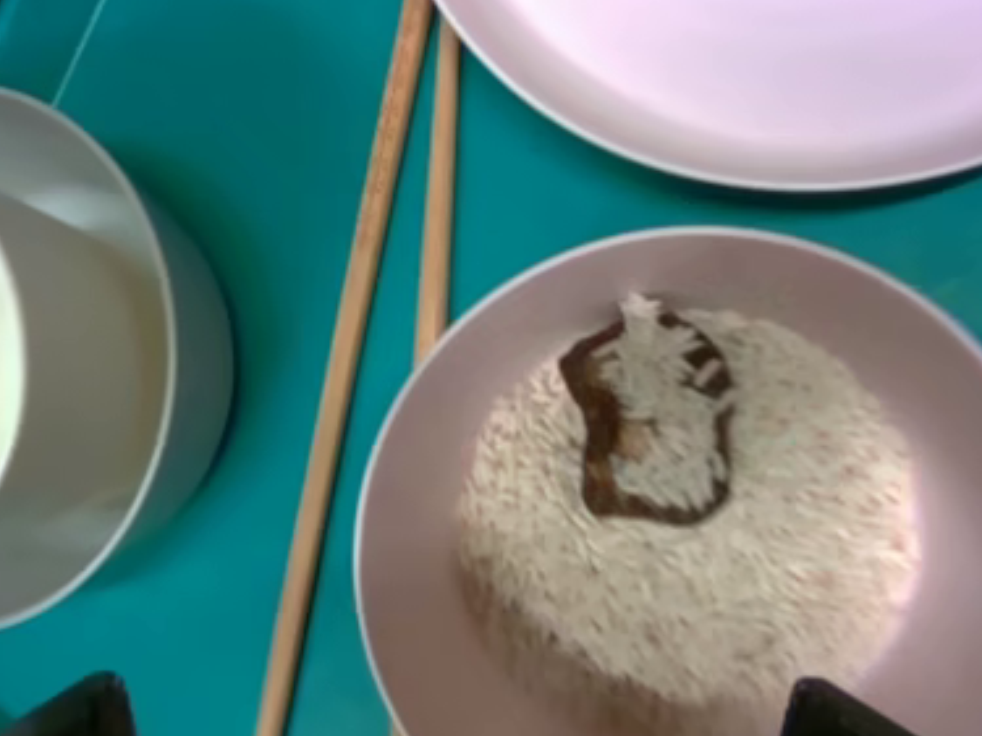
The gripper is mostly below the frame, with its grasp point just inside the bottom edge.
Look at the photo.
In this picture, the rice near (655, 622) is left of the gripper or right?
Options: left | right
right
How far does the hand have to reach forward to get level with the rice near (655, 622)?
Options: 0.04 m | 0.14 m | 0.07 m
0.07 m
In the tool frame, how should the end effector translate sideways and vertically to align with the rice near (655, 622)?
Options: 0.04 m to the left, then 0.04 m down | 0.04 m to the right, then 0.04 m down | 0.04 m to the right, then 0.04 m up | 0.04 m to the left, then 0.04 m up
0.04 m to the right, then 0.04 m down
